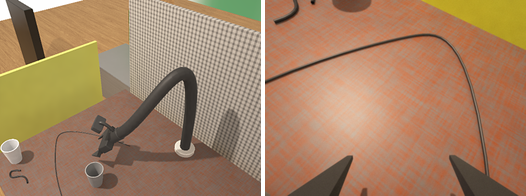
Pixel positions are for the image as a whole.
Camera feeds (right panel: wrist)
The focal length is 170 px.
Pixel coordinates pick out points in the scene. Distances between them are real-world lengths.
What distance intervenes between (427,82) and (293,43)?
22.0cm

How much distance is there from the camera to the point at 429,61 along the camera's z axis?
10.61 inches

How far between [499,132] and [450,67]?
0.12 meters

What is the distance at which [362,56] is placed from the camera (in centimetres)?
26.5

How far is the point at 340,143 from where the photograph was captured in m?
0.20

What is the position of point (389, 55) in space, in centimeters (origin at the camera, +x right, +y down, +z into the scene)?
(-0.9, -6.9, 27.1)

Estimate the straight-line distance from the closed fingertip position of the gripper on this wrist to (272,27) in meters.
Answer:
0.30

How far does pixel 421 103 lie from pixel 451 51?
0.12 meters

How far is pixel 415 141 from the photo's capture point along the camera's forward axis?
0.666ft

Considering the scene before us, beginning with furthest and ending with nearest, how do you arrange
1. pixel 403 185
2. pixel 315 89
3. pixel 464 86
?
pixel 464 86 > pixel 315 89 > pixel 403 185

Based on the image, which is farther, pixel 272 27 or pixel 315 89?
pixel 272 27

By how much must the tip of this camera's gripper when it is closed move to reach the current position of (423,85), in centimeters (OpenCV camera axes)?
(3.7, -6.8, 9.9)

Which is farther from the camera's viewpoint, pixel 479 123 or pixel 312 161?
pixel 479 123

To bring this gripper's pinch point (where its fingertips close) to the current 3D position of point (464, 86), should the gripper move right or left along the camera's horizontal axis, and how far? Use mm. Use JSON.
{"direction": "right", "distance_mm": 98}

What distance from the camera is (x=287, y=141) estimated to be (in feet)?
0.63

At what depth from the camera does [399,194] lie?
0.572 feet

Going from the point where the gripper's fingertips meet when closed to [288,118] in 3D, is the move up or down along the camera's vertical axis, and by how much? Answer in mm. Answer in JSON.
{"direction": "up", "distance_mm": 26}

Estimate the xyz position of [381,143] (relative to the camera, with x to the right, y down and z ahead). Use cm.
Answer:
(-1.7, 5.4, 19.9)

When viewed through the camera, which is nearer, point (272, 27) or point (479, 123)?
point (479, 123)

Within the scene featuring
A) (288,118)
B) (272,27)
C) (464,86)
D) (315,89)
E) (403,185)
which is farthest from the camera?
(272,27)

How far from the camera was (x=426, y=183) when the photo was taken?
0.595 feet

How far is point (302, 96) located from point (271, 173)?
93mm

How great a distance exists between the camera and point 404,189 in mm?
176

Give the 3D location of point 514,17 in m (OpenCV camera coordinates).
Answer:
(0.366, -0.247, 0.519)

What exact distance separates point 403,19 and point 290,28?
0.639ft

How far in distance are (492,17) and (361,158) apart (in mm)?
610

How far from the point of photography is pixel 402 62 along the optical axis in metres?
0.27
